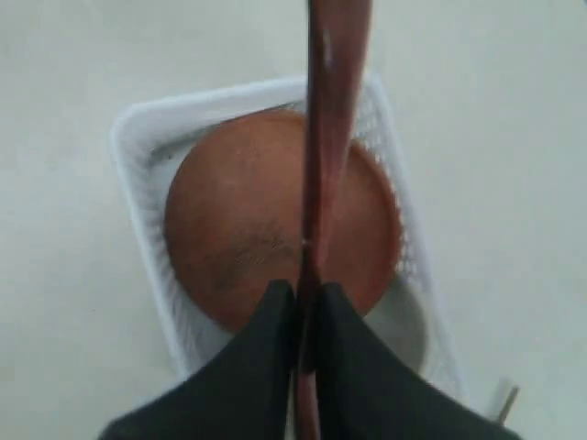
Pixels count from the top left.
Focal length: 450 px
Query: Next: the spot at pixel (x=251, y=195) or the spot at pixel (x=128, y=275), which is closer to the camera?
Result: The spot at pixel (x=251, y=195)
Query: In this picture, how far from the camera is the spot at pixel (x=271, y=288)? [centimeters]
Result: 11.7 cm
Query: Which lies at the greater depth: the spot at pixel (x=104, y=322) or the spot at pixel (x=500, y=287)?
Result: The spot at pixel (x=500, y=287)
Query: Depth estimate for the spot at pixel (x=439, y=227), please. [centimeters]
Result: 36.2 cm
